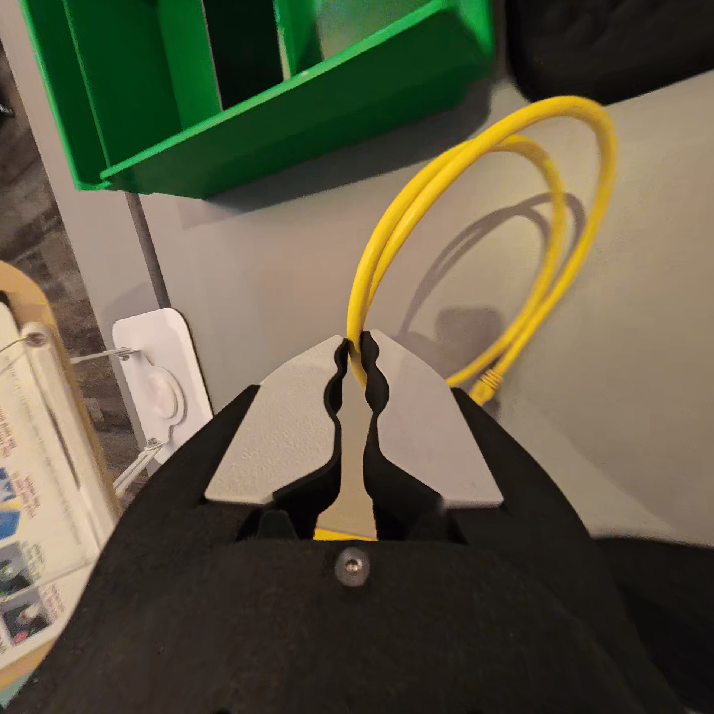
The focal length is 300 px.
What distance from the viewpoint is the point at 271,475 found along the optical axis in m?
0.07

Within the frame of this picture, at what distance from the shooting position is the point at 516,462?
7.2 centimetres

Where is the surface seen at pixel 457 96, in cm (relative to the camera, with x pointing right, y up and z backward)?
(6.3, 16.4, -18.8)

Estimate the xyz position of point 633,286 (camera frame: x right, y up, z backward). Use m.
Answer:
(0.173, 0.044, -0.188)

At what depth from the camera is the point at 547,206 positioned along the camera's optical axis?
19.6 cm

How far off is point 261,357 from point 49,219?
2293mm

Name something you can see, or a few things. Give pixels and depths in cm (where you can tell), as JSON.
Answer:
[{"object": "green plastic bin", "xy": [270, 127], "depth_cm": 18.3}, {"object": "looped yellow ethernet cord", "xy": [558, 216]}, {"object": "grey worktop", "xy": [270, 251], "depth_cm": 29.3}, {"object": "dangling moulded yellow plug", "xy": [487, 382], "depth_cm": 22.3}]

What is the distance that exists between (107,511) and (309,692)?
1.076 feet

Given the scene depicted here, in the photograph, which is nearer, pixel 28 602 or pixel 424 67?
pixel 424 67

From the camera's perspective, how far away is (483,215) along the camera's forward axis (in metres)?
0.21

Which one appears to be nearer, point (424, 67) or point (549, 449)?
point (424, 67)

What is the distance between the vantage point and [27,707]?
1.52 inches

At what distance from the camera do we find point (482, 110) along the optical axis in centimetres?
19.8

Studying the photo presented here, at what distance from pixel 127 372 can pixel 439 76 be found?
19.79 inches

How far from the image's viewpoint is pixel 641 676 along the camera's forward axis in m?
0.04

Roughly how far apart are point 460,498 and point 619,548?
25.2cm

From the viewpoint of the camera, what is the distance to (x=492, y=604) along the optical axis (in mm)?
45

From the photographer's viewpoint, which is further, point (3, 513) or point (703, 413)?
point (3, 513)
